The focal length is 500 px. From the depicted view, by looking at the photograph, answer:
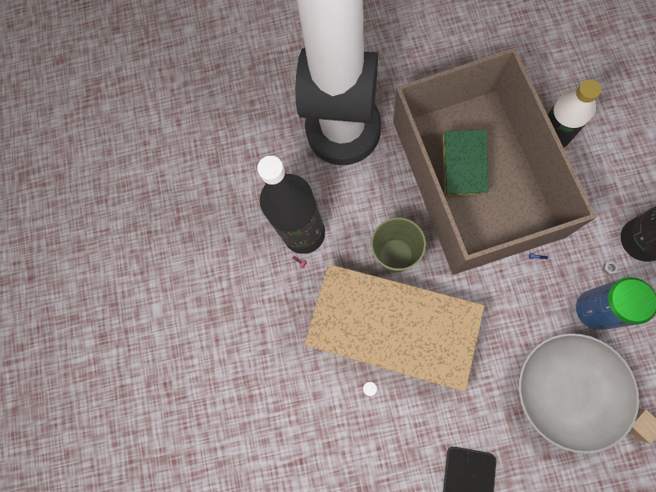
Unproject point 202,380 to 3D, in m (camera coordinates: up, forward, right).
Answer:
(-0.225, 0.834, -0.211)

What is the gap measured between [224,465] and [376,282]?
0.384 m

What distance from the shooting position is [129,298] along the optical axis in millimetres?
878

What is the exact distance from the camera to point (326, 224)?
879 mm

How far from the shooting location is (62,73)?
1.000m

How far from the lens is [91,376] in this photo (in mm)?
852

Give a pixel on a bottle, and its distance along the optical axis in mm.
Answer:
(290, 207), 663 mm

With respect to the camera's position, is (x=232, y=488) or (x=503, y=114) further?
(x=503, y=114)

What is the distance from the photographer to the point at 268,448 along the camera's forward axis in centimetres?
80.0

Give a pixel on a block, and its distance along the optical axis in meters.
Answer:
(644,426), 0.729 meters

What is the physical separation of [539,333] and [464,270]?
0.156 metres

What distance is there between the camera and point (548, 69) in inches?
35.86

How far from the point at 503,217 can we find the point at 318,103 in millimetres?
372

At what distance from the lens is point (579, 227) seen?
767 mm

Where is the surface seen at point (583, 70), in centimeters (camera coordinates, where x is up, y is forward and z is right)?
(32.0, 90.5, 46.5)

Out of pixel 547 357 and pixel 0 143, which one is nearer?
pixel 547 357

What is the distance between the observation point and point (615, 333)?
79.5 centimetres

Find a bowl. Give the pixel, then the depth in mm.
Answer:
(579, 393), 775 mm

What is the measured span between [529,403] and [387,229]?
1.139 feet

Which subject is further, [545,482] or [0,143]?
[0,143]

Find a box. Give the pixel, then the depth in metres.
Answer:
[396,326], 0.762 metres
